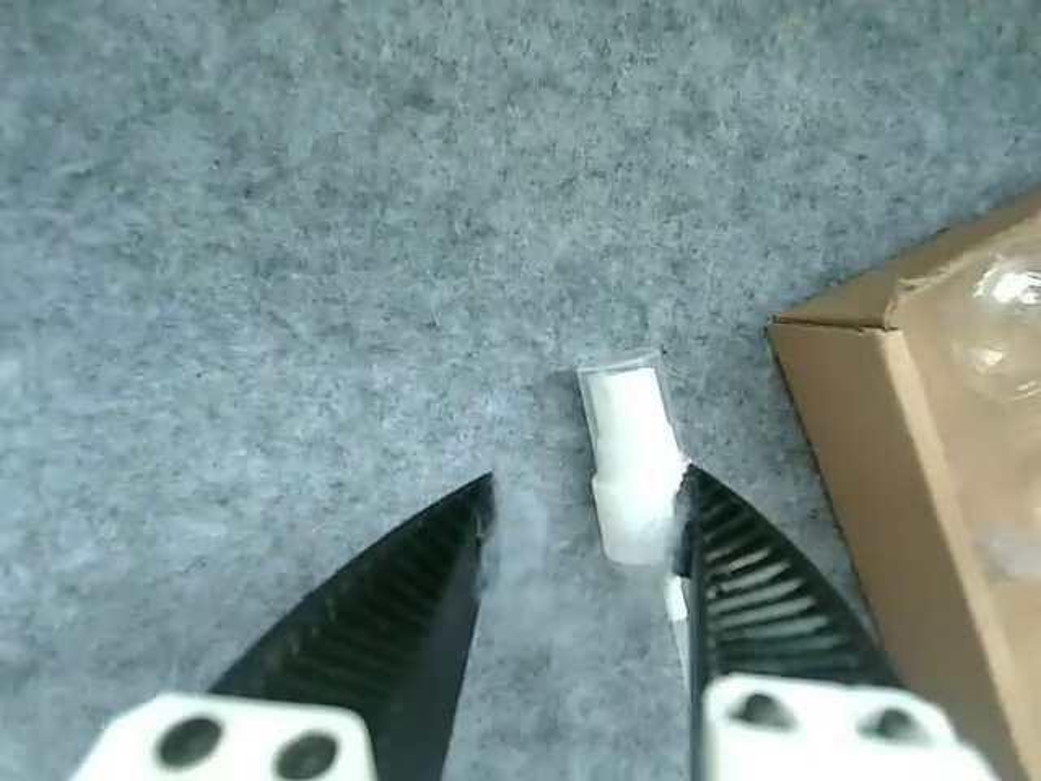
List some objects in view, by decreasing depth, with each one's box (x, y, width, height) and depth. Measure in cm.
- white plastic bottle: [579, 350, 111, 216]; 14.8 cm
- cardboard box: [769, 189, 272, 592]; 13.6 cm

